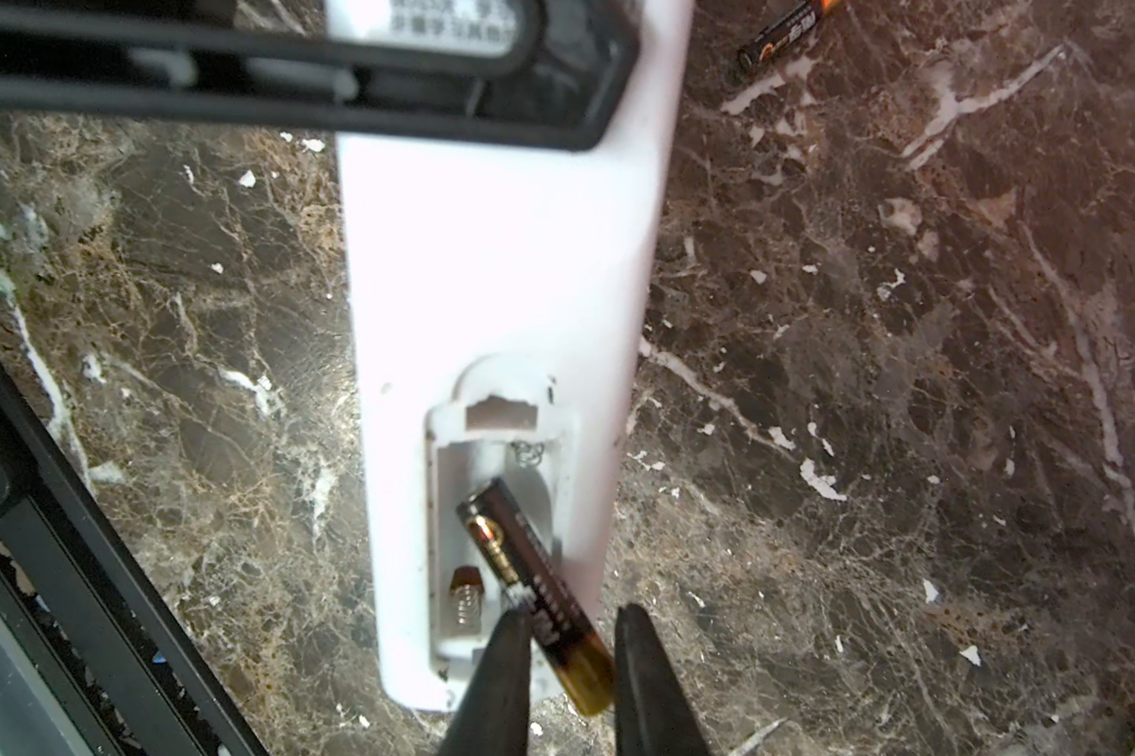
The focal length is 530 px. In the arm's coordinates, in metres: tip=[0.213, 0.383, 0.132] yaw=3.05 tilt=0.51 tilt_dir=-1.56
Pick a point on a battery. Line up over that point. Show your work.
Battery: at (531, 580)
Where the gripper would land: (563, 636)
Error right in the image ≈ -0.006 m
Error up in the image ≈ 0.010 m
Image right, in the arm's axes = (cos(yaw), sin(yaw)) = (cos(3.05), sin(3.05)) = (-0.996, 0.091)
Image up, in the arm's axes = (-sin(yaw), cos(yaw)) = (-0.091, -0.996)
Move = error right × image right + error up × image up = -0.006 × (-0.996, 0.091) + 0.010 × (-0.091, -0.996) = (0.005, -0.011) m
New position = tip + move = (0.213, 0.383) + (0.005, -0.011) = (0.218, 0.372) m
Length of the move = √(0.005² + (-0.011)²) = 0.012 m
Lined up to begin with (within 0.02 m)? 0.012 < 0.02, so yes
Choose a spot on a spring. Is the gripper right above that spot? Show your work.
Spring: at (465, 604)
Where the gripper would land: (563, 636)
Error right in the image ≈ -0.023 m
Error up in the image ≈ -0.003 m
Image right, in the arm's axes = (cos(yaw), sin(yaw)) = (cos(3.05), sin(3.05)) = (-0.996, 0.091)
Image up, in the arm's axes = (-sin(yaw), cos(yaw)) = (-0.091, -0.996)
Move = error right × image right + error up × image up = -0.023 × (-0.996, 0.091) + (-0.003) × (-0.091, -0.996) = (0.023, 0.001) m
New position = tip + move = (0.213, 0.383) + (0.023, 0.001) = (0.236, 0.384) m
Length of the move = √(0.023² + 0.001²) = 0.023 m
Lined up (within 0.02 m)? 0.023 ≥ 0.02, so no
